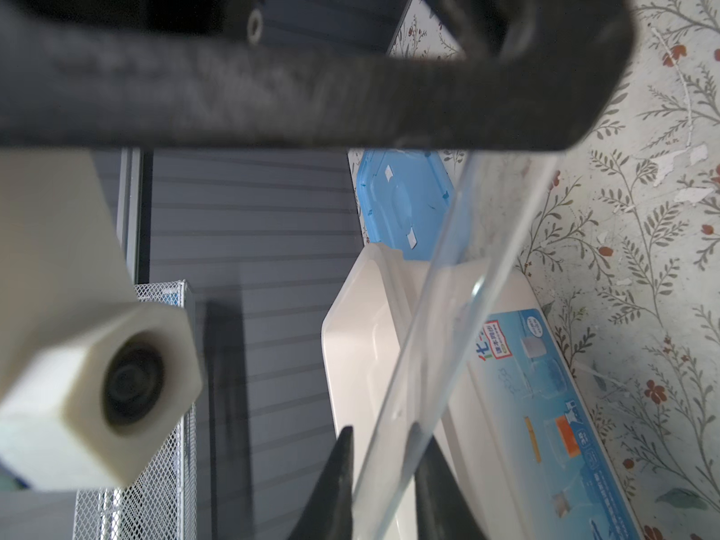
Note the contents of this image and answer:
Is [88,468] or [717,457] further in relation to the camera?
[717,457]

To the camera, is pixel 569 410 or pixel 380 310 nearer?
pixel 569 410

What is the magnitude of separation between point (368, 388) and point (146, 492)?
0.305 metres

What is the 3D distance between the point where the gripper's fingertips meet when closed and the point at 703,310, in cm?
23.1

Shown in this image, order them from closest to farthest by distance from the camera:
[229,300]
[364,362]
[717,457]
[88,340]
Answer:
[88,340] → [717,457] → [364,362] → [229,300]

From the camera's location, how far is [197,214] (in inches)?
25.83

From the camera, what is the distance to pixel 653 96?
0.637 ft

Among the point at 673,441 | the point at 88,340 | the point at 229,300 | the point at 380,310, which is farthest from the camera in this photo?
the point at 229,300

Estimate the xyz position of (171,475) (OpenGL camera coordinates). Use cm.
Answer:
(-24.4, -25.2, -41.9)

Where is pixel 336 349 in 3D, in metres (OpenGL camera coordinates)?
(-0.029, -0.100, -0.411)

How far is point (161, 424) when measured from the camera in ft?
0.255

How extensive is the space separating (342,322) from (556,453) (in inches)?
9.90

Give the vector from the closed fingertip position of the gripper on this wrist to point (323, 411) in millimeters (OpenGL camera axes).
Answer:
(-77, -214, -520)

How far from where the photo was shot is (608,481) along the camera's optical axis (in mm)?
214

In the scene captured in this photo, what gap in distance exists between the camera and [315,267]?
0.704 m

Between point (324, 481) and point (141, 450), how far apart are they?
0.135 feet

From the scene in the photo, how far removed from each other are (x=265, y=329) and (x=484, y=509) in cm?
52.6

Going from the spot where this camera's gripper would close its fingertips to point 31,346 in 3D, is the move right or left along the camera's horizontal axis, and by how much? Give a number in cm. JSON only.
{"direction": "left", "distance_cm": 6.8}

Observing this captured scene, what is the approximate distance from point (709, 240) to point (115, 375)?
29.4cm

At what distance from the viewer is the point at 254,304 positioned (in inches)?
25.00

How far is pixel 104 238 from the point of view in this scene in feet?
0.265

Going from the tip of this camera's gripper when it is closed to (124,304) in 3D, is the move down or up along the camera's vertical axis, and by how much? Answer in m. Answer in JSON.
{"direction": "up", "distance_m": 0.043}

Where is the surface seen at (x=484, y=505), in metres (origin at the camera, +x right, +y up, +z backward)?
(0.074, -0.129, -0.172)

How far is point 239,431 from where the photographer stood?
0.559 m

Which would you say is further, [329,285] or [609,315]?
[329,285]

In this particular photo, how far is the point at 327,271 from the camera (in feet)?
2.326

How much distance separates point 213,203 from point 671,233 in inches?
28.37
